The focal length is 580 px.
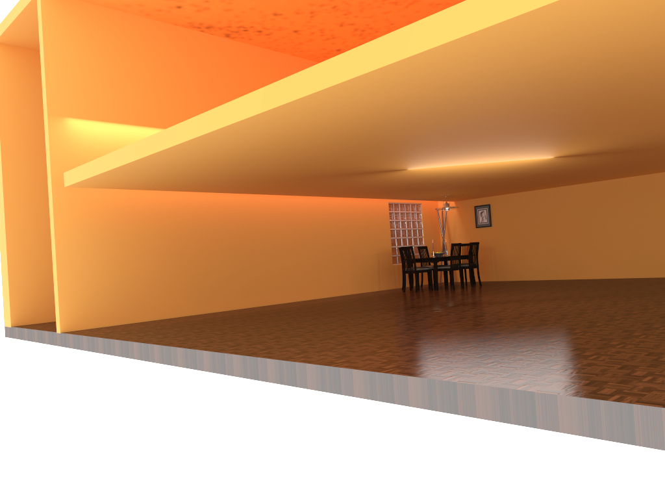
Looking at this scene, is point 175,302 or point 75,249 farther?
point 175,302

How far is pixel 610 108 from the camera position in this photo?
4599 mm

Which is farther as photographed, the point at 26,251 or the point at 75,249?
the point at 26,251

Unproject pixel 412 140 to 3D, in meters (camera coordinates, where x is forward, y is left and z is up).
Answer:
(5.32, -0.73, 1.01)

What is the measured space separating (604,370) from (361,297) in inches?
259

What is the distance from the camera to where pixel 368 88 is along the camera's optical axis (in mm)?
3600

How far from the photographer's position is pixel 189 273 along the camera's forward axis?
8.25 metres

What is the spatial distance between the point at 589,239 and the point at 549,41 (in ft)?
26.7

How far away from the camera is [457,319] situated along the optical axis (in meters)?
5.61

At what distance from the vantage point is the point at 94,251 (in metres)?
7.33

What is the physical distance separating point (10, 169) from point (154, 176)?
11.7 feet

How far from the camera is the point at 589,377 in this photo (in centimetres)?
283

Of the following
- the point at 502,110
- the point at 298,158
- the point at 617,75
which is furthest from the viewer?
the point at 298,158

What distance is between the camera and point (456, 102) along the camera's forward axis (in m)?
4.09

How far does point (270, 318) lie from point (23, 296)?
4.17 meters

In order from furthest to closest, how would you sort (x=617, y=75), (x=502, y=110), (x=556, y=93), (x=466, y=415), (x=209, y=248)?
1. (x=209, y=248)
2. (x=502, y=110)
3. (x=556, y=93)
4. (x=617, y=75)
5. (x=466, y=415)

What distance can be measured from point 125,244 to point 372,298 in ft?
12.5

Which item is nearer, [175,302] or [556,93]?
[556,93]

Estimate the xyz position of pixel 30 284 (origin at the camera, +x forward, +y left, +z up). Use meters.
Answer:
(8.64, 4.52, -0.53)

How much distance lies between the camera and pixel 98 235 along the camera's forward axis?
24.2 ft

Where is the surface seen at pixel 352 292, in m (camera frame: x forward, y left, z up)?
(10.56, -0.38, -0.78)

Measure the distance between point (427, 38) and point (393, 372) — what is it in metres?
1.82

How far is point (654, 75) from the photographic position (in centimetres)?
374
